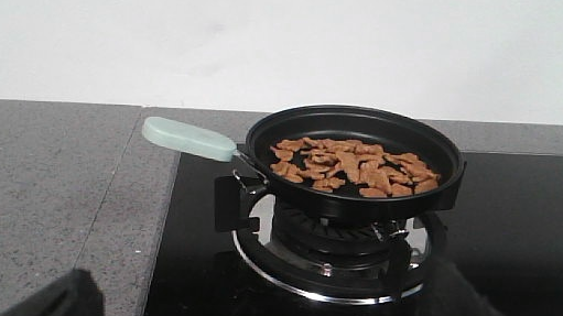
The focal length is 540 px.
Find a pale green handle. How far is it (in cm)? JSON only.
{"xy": [174, 134], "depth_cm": 35.3}
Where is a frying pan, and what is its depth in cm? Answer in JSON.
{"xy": [399, 133], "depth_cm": 47.0}
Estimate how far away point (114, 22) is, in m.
0.626
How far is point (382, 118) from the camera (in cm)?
48.1
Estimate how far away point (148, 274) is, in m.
0.410
